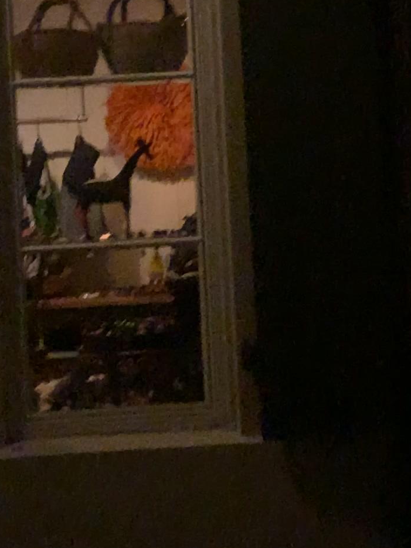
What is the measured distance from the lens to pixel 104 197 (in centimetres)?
266

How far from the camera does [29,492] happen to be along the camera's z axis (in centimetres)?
260

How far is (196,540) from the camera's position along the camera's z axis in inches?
104

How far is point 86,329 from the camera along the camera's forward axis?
2739 mm

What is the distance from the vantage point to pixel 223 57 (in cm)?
253

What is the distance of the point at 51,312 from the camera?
2674 mm

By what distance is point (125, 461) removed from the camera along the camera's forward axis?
264 centimetres
